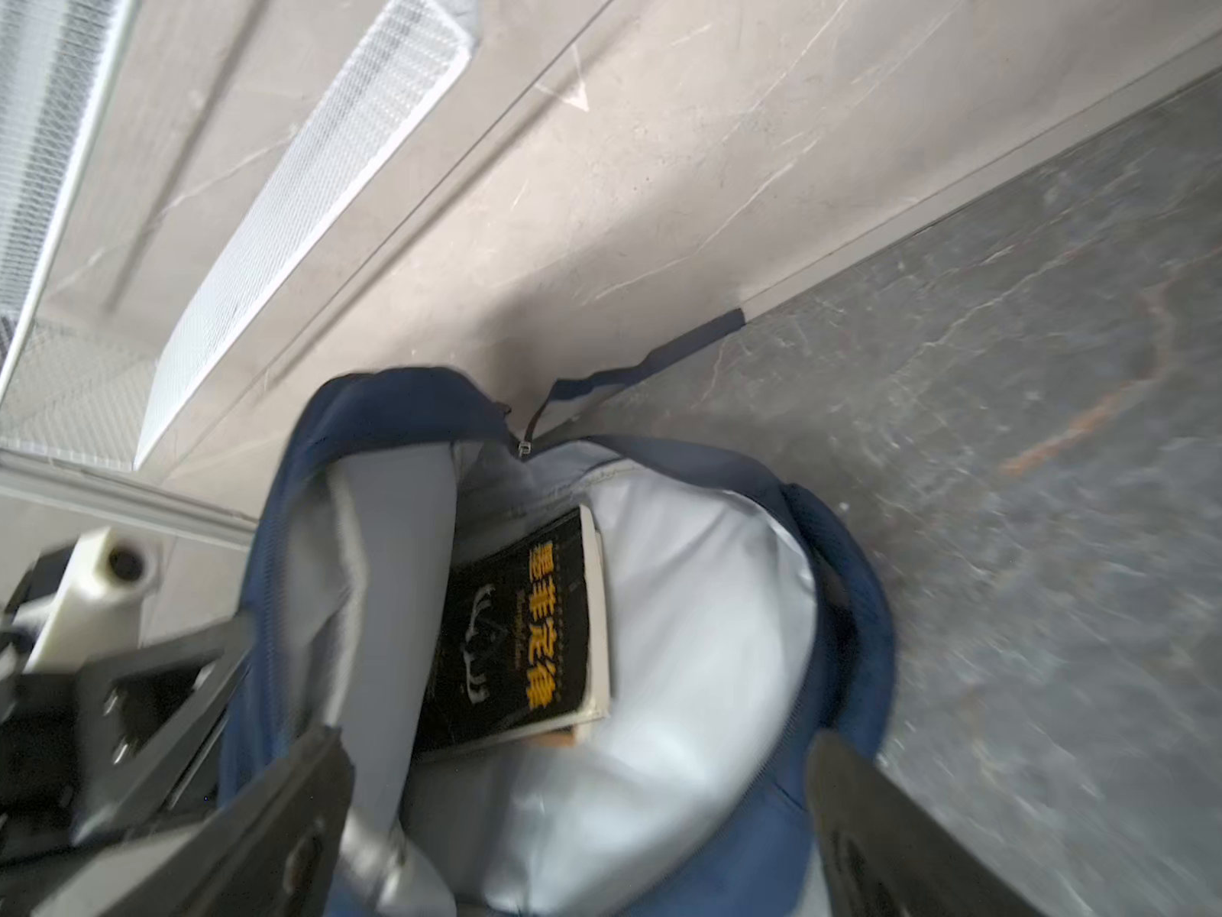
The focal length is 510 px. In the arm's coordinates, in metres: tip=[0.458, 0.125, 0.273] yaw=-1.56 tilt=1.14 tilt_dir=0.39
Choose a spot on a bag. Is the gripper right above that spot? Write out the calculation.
Bag: pixel (670, 788)
Where the gripper would land: (883, 767)
Gap right in the picture ~ -0.101 m
Gap up in the picture ~ -0.008 m
Picture right, in the arm's axes = (cos(yaw), sin(yaw)) = (cos(-1.56), sin(-1.56)) = (0.011, -1.000)
Picture up, in the arm's axes = (-sin(yaw), cos(yaw)) = (1.000, 0.011)
Move = gap right * picture right + gap up * picture up = -0.101 * (0.011, -1.000) + (-0.008) * (1.000, 0.011) = (-0.009, 0.101) m
Goal = tip + move = (0.458, 0.125) + (-0.009, 0.101) = (0.449, 0.226) m
Distance to move = sqrt((-0.009)**2 + 0.101**2) = 0.101 m
Lined up (within 0.02 m)? 0.101 >= 0.02, so no
